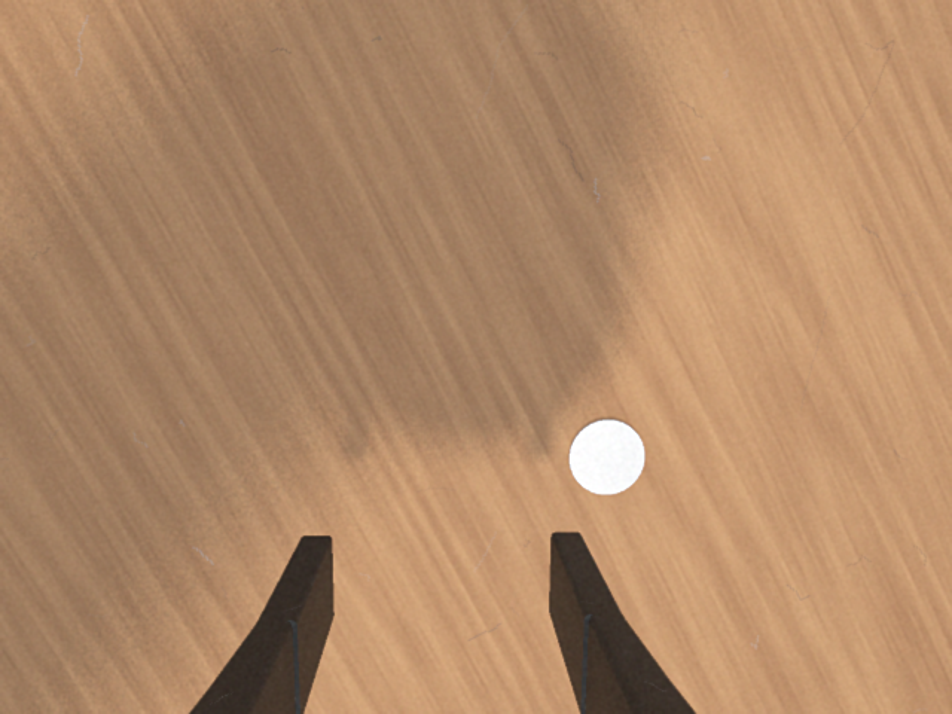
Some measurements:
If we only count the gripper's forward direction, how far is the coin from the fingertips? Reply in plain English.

The approach depth from the fingertips to the coin is about 2.3 inches.

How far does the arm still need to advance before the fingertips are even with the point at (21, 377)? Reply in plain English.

Projected onto the approach axis, the distance from the fingertips to the point at (21, 377) comes to 2.4 inches.

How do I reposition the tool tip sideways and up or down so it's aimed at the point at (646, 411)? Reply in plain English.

The in-plane displacement between the gripper axis and the point at (646, 411) amounts to 2.6 inches right and 0.8 inches up.

